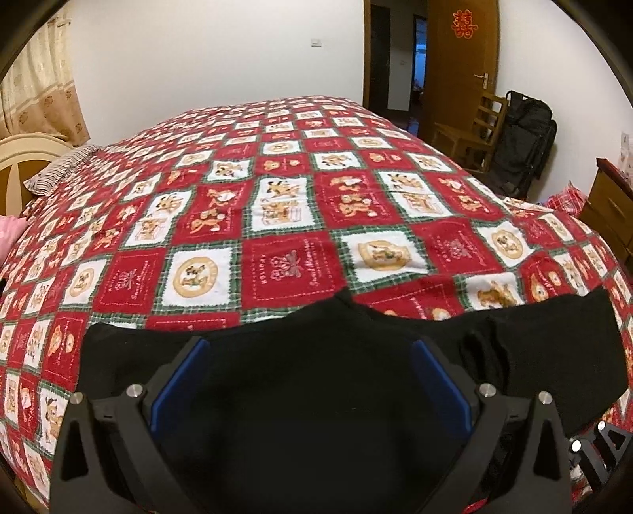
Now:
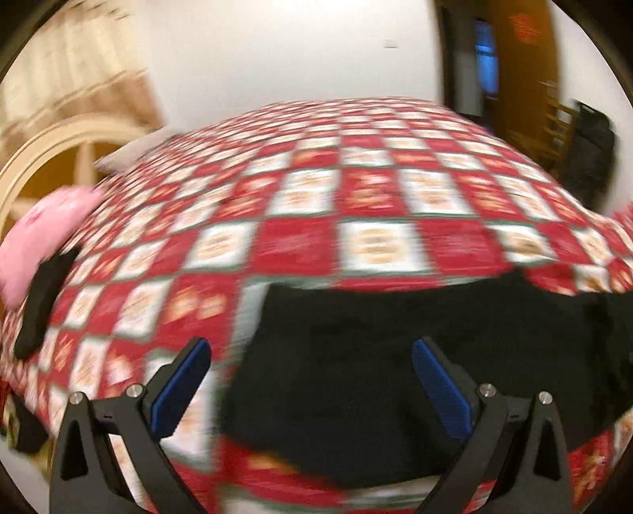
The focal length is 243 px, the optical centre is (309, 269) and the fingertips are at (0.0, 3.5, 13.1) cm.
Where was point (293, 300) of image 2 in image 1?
[96, 343]
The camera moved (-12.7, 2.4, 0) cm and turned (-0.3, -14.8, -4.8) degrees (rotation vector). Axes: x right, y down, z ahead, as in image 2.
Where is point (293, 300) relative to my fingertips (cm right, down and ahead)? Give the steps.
In image 1: (96, 343)
Lens distortion: too large to triangulate
Depth ≈ 20.0 cm
Right of the camera = (x − centre x) × depth / focal length = (293 − 309) × 20.0 / 243 = -1.3 cm
Down from the camera = (y − centre y) × depth / focal length = (300 − 269) × 20.0 / 243 = 2.6 cm
From the fingertips = (right, down, depth) − fingertips = (-1.3, 2.6, 20.0) − (0.0, 3.5, 13.1) = (-1.3, -0.9, 6.9) cm
Between the fingers? no
